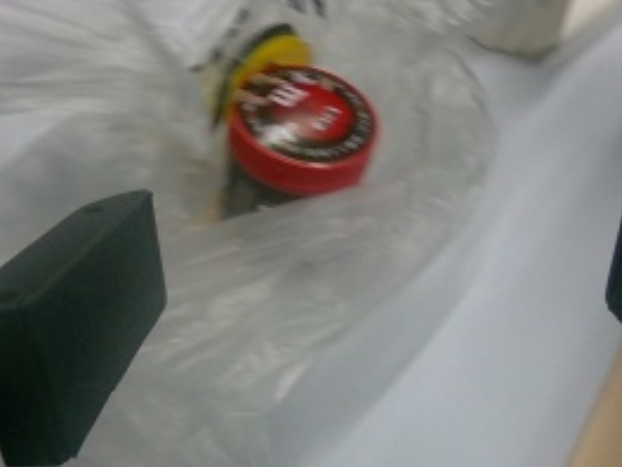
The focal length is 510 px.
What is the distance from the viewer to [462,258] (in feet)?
0.939

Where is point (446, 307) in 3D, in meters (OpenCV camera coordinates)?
(0.071, 0.039, 0.264)

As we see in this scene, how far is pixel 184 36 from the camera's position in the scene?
0.240m

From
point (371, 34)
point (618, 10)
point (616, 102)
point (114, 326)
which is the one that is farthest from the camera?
point (618, 10)

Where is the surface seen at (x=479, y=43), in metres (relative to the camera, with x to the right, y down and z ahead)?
(0.146, -0.164, 0.431)

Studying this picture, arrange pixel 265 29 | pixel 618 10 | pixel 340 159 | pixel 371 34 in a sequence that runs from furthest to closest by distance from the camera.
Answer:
pixel 618 10 → pixel 371 34 → pixel 265 29 → pixel 340 159

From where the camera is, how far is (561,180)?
13.59 inches

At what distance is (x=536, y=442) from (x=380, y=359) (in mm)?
81

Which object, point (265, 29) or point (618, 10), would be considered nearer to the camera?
point (265, 29)

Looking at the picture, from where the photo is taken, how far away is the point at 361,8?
292 millimetres

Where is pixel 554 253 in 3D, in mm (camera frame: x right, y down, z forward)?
(150, 12, 302)

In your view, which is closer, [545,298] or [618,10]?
[545,298]

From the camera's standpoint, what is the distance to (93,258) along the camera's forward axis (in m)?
0.072

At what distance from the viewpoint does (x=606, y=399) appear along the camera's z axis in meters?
0.250

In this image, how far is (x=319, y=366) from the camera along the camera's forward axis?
9.13 inches

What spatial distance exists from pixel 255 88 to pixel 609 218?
25.8 centimetres

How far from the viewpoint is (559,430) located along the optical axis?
235 millimetres

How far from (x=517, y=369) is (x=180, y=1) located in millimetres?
244

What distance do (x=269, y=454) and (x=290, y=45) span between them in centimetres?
18.6

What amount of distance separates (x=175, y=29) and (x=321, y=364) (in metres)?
0.168

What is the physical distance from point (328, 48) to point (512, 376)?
0.204m

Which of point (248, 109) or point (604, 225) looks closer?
point (248, 109)

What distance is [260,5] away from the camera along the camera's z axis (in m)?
0.252
